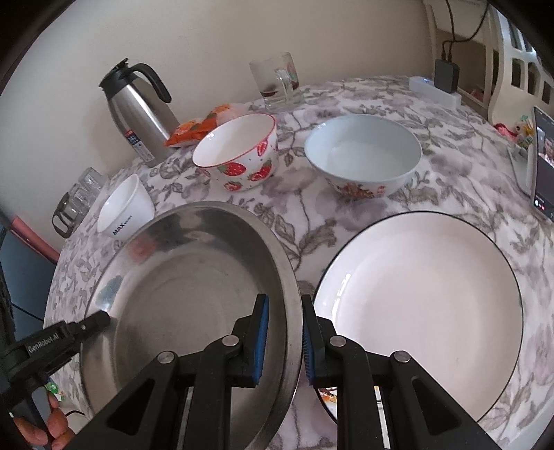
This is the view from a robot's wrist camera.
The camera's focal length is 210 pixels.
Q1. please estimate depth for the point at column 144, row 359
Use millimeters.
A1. about 159 mm

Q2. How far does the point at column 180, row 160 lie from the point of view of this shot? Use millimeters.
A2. about 379 mm

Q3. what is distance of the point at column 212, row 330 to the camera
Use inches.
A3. about 6.0 in

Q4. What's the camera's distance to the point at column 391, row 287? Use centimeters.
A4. about 15.4 cm

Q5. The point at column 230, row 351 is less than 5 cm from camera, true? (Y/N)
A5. N

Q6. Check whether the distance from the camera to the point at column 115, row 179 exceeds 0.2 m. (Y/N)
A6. Y

